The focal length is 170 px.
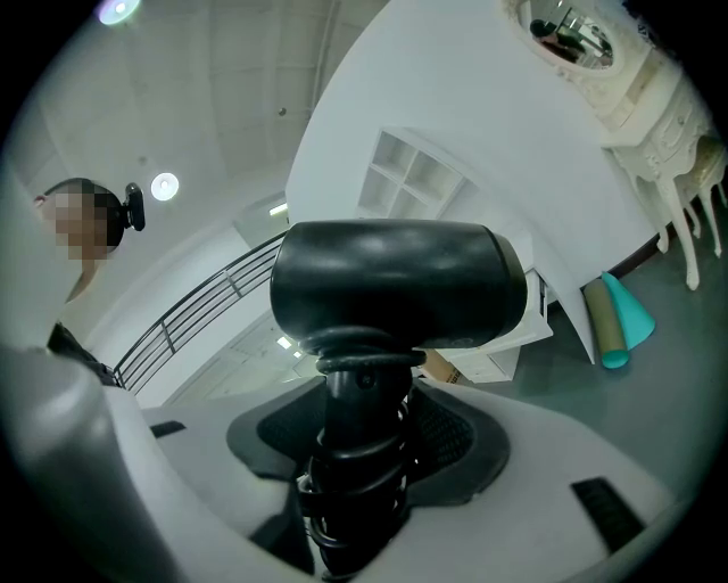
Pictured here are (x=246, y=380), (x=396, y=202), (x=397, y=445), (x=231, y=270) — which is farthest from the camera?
(x=246, y=380)

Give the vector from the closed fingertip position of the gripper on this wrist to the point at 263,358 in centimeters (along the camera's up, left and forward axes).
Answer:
(-148.5, 232.5, 333.6)

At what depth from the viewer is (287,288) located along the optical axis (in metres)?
0.081

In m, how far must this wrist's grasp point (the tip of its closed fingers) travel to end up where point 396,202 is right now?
1.390

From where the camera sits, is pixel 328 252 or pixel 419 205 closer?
pixel 328 252

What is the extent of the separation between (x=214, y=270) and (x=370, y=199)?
10.422 feet

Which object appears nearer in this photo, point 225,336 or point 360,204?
point 360,204

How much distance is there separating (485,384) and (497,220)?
127.9cm

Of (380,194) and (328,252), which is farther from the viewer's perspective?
(380,194)

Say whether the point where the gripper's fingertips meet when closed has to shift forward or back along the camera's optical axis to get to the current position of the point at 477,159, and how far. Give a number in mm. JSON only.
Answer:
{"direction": "forward", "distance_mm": 716}

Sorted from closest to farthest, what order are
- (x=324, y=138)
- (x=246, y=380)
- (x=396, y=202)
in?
(x=396, y=202) < (x=324, y=138) < (x=246, y=380)

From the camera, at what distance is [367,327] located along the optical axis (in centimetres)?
8.4

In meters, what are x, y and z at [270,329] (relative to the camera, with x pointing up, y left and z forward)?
(-0.762, 1.873, 3.083)

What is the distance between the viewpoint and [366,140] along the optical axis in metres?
1.196

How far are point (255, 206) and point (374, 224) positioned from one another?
4.882 metres

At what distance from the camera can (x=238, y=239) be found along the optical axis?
3100 mm

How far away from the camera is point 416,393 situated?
90 mm

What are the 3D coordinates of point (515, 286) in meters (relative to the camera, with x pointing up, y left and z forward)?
(0.002, -0.078, 0.072)

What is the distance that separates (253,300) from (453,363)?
9.186 feet

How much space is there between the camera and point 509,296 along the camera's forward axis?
0.072m

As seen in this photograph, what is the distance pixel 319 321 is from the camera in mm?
84

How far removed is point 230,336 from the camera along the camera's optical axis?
6.983ft

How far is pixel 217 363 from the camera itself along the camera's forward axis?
230.8cm

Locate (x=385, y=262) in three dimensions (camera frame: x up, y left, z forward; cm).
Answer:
(1.3, -0.9, 7.9)

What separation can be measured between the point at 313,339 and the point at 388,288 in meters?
0.046

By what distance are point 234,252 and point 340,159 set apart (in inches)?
111.55

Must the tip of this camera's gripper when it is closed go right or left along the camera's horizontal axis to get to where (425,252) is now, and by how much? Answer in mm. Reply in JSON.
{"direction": "right", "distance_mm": 36}
